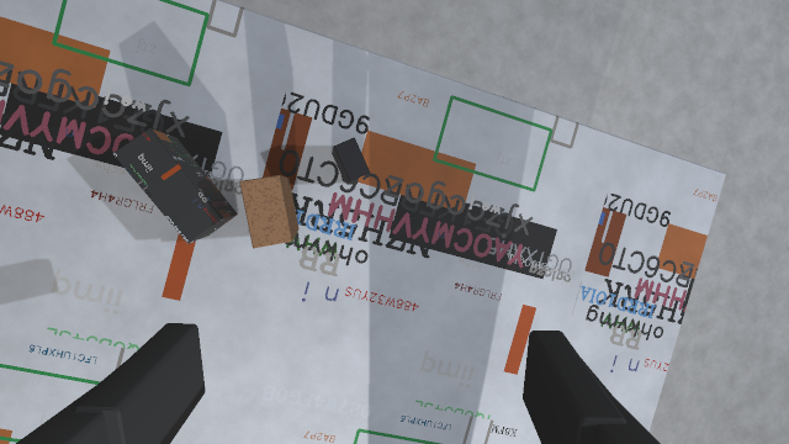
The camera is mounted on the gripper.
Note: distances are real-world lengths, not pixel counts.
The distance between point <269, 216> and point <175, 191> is 80 mm.
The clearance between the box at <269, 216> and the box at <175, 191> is 23 mm.
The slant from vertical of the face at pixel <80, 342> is 90 degrees.
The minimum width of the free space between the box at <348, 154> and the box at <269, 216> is 44 mm.
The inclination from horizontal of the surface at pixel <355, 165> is 0 degrees.
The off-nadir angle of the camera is 10 degrees.
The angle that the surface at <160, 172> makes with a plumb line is 90 degrees.
